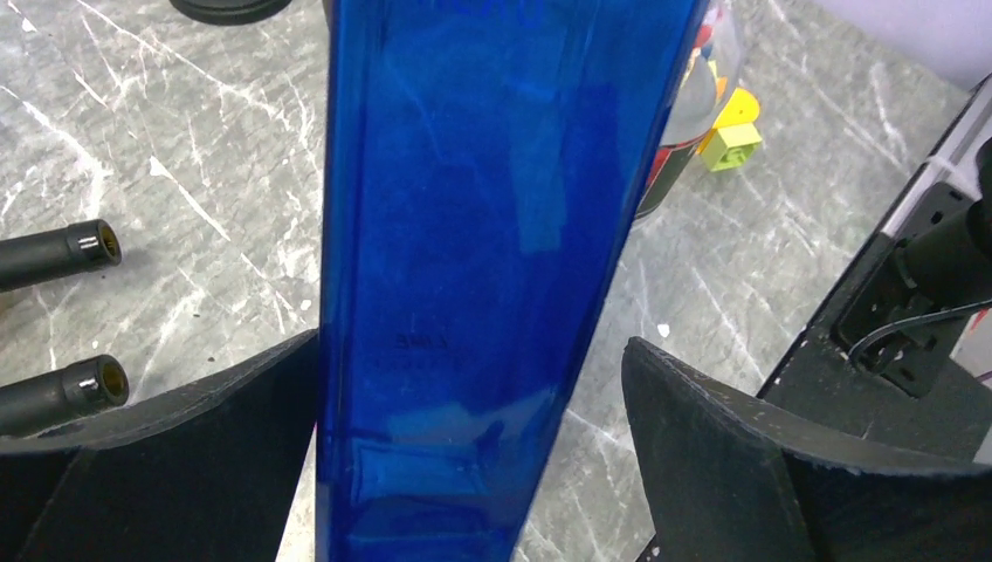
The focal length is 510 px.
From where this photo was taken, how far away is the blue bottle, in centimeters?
8.9 cm

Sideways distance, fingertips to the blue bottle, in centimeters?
Right: 0.7 cm

